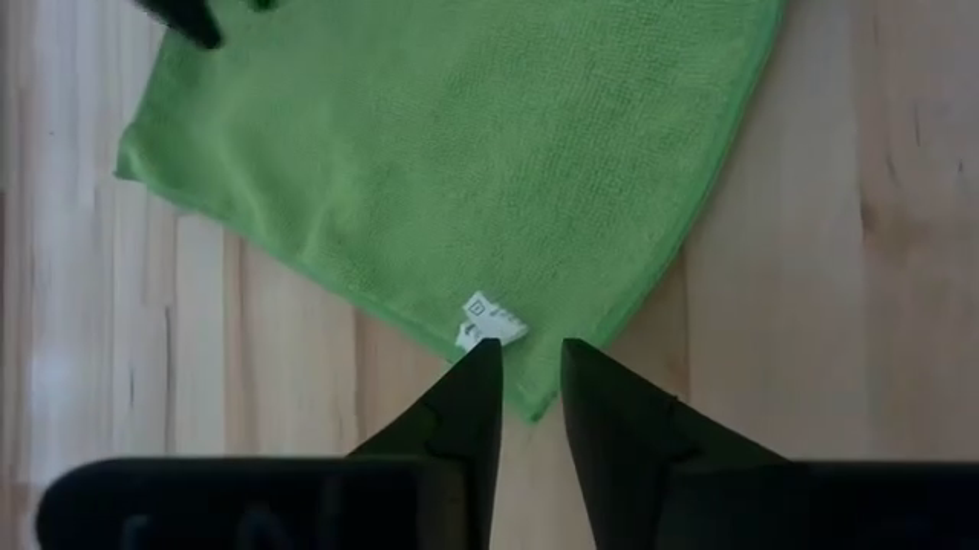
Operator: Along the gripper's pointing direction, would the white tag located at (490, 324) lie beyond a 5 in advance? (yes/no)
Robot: No
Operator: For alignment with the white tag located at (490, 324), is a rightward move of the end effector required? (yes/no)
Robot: No
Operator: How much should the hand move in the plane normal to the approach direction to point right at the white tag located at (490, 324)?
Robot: Left by 0.5 in, then down by 0.8 in
